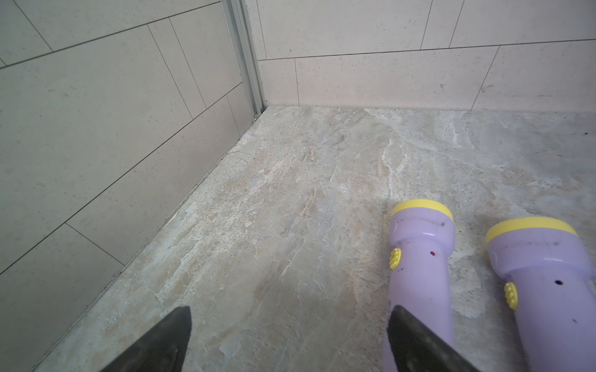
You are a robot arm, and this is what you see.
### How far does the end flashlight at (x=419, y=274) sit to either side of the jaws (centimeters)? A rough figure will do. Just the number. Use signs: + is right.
9

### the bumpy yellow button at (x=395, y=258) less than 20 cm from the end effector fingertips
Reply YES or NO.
YES.

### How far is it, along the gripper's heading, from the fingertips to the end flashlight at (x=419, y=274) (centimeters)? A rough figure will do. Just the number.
4

